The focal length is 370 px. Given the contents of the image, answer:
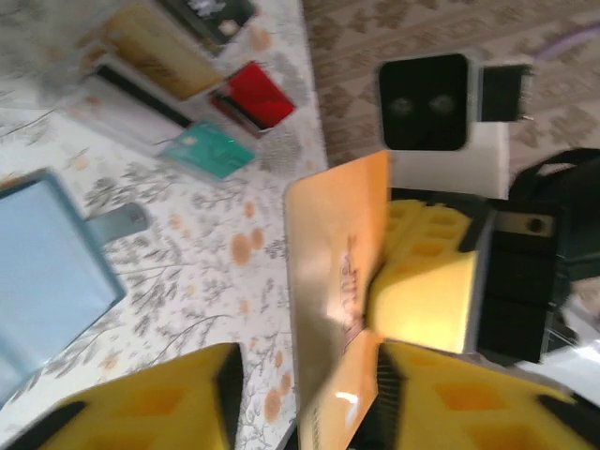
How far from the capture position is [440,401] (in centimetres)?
6.3

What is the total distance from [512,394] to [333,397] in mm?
49

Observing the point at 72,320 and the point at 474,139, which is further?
the point at 72,320

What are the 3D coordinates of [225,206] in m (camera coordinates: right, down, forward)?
(-0.088, -0.021, 0.415)

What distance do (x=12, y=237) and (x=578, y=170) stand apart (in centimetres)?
32.9

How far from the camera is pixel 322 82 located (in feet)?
2.551

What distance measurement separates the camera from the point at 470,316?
0.117m

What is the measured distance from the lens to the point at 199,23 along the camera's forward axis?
279 mm

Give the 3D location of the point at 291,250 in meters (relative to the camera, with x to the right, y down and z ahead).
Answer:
(-0.002, 0.005, 0.071)

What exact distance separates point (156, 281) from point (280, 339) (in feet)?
0.757

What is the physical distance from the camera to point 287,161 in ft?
1.878

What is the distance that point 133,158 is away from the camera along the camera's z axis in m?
0.307

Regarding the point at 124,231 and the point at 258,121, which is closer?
the point at 124,231

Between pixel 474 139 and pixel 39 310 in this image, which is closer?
pixel 474 139

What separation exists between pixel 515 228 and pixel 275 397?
400 mm

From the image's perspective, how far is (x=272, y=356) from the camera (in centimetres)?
47.0

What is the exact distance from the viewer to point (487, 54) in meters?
0.644

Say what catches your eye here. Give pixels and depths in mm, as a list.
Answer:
- small blue-green block (208, 150): 349 mm
- orange card (333, 272): 89 mm
- red block (259, 93): 344 mm
